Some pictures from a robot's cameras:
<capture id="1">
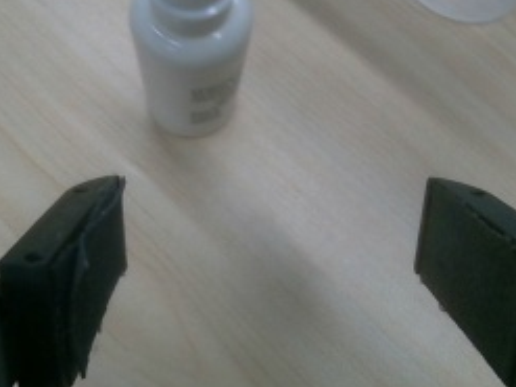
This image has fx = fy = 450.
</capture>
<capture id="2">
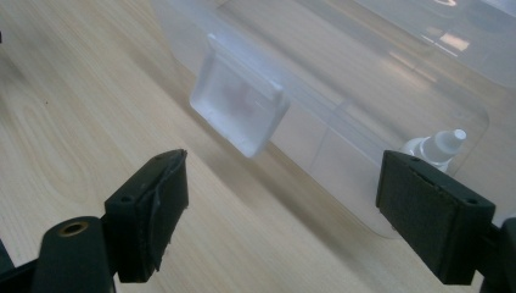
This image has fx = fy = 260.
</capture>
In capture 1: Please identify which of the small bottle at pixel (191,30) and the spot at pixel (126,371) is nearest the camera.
The small bottle at pixel (191,30)
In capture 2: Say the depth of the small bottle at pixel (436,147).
6.4 inches
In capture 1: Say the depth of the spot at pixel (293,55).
6.6 inches
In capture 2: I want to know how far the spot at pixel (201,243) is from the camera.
8.2 inches
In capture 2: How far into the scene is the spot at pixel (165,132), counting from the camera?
9.8 inches
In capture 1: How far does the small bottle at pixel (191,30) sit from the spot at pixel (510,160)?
5.1 inches
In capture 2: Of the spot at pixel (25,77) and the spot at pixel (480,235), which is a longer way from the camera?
The spot at pixel (25,77)
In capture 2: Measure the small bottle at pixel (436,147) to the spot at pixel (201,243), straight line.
7.0 inches
